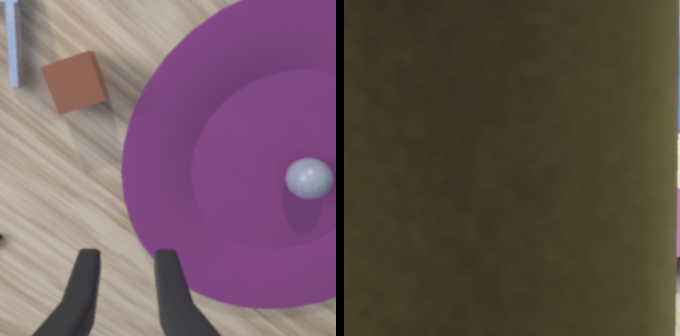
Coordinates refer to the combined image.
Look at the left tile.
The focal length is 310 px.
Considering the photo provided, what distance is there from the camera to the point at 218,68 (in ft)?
0.682

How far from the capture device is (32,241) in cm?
25.0

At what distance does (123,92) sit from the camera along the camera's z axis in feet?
0.710

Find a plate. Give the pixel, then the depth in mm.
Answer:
(267,118), 231 mm

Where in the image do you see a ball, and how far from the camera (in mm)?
(309, 178), 221 mm

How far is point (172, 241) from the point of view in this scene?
0.250 meters

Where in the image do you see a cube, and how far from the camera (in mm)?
[76, 82], 181 mm

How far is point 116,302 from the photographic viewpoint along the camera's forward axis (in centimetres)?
28.1

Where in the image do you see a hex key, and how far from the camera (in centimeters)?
(12, 29), 18.6 centimeters

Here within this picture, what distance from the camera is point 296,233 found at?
268 millimetres

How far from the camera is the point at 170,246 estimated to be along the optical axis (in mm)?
251

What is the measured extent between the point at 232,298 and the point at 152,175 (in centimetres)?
13.0

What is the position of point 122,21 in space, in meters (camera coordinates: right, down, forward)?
(-0.031, -0.097, 0.200)

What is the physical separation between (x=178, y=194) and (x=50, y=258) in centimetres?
12.4

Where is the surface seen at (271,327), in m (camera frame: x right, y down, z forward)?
(0.095, 0.148, 0.308)

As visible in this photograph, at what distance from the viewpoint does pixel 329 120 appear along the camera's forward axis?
23.7cm
